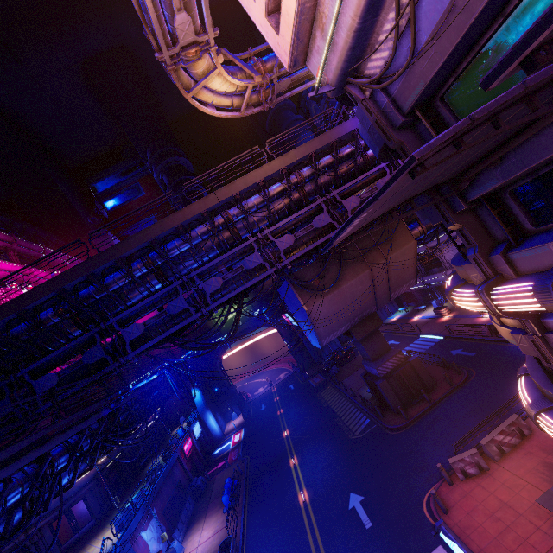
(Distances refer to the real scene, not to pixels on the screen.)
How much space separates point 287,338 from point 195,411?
1928cm

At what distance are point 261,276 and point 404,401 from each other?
16.0 metres

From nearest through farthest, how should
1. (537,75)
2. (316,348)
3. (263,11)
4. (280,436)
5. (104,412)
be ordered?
(537,75) → (263,11) → (104,412) → (280,436) → (316,348)

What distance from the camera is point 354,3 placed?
6.13 m

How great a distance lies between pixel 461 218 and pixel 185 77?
1415cm

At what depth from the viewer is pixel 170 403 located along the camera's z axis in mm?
46000

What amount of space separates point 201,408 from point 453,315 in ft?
121

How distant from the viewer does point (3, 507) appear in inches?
323

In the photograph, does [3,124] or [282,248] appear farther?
[3,124]

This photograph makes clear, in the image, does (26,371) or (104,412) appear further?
(26,371)

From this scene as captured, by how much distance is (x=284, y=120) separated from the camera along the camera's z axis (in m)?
54.0

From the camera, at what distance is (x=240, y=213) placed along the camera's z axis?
16.0 m

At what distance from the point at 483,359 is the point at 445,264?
15.9 meters

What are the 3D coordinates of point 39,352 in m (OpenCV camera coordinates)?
(-12.87, 4.10, 15.01)

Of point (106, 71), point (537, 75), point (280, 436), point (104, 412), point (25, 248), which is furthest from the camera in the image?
point (106, 71)

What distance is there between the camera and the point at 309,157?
16359 mm

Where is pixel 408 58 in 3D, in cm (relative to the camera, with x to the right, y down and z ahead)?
(298, -493, 625)

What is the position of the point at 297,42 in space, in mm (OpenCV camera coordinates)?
(592, -6538, 7734)

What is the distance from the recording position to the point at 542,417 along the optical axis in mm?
8789

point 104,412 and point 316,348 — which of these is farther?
point 316,348

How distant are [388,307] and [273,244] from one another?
23.8 m

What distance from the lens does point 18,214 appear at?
2579 inches

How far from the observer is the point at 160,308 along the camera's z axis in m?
17.4
